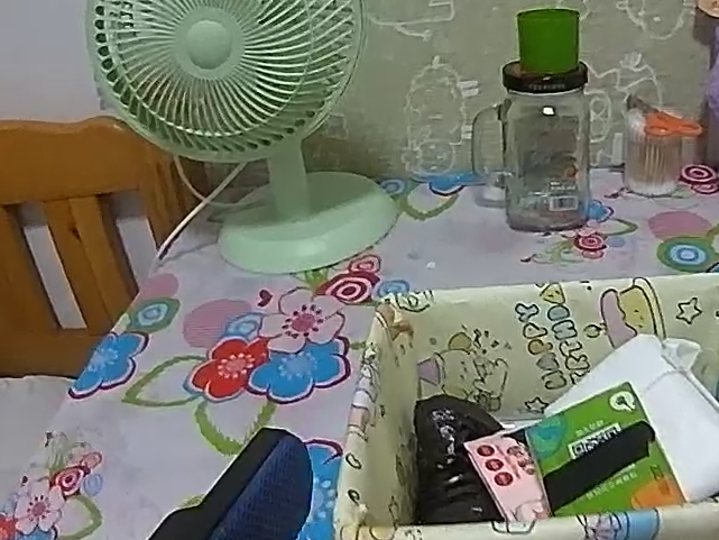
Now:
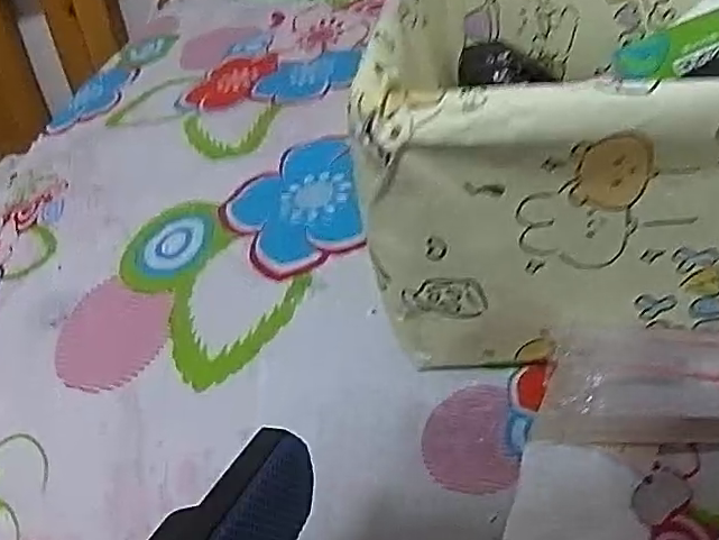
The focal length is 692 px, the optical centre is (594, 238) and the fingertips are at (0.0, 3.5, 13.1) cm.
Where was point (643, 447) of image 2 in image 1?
out of view
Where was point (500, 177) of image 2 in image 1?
out of view
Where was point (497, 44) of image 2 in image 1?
[443, 397]
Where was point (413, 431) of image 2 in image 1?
out of view
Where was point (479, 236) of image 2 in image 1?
out of view
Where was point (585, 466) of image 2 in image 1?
out of view
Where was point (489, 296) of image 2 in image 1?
out of view
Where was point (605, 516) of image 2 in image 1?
out of view
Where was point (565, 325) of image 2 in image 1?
out of view
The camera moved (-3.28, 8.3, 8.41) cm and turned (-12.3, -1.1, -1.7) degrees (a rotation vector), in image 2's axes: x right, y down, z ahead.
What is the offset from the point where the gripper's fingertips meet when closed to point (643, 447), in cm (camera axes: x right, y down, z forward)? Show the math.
In image 1: out of view, so can't triangulate
Estimated depth ≈ 18.5 cm
Right of the camera ≈ 1.4 cm
Down from the camera ≈ 5.8 cm
From the fingertips = (right, down, depth) - fingertips = (1.4, 5.8, 18.5) - (0.0, 3.5, 13.1) = (1.4, 2.3, 5.4) cm
Between the fingers? no
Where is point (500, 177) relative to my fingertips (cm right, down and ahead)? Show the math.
In image 1: out of view, so can't triangulate
Estimated depth ≈ 16.2 cm
Right of the camera = (x - centre x) * depth / focal length = (500 - 594) * 16.2 / 692 = -2.2 cm
Down from the camera = (y - centre y) * depth / focal length = (177 - 238) * 16.2 / 692 = -1.4 cm
From the fingertips = (right, down, depth) - fingertips = (-2.2, -1.4, 16.2) - (0.0, 3.5, 13.1) = (-2.2, -4.9, 3.1) cm
Between the fingers? no
